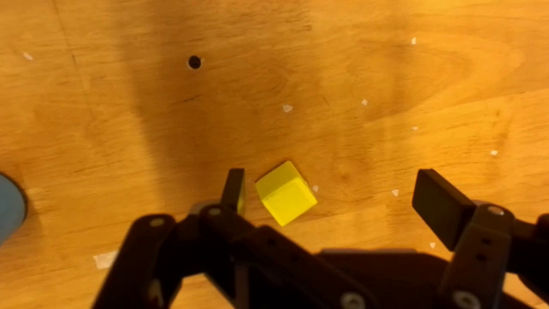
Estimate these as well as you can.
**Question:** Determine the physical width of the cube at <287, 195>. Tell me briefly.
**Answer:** From the image, the width of the cube at <287, 195> is estimated at 36 mm.

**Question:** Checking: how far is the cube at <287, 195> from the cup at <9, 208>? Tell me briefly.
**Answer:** From the cube at <287, 195> to the cup at <9, 208> it is 199 mm.

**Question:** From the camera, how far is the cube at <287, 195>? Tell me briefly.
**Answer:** From the lens, the cube at <287, 195> is about 238 mm away.

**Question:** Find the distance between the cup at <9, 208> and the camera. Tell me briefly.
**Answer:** The z-distance from the camera to the cup at <9, 208> is 224 mm.

